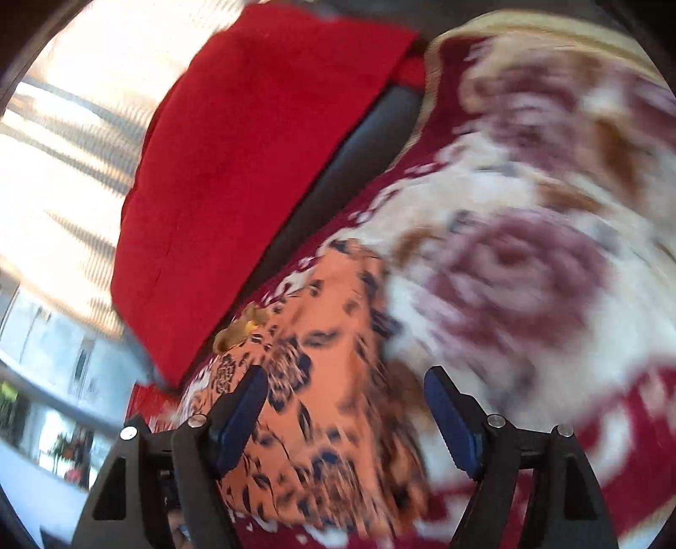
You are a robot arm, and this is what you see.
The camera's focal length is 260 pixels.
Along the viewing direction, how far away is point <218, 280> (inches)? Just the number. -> 21.8
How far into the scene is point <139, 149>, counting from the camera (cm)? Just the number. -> 56.9
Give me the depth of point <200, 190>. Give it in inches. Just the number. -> 18.7
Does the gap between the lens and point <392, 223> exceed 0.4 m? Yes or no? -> no
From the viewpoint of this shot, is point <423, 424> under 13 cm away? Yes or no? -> no
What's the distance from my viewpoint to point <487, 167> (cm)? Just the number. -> 22.6
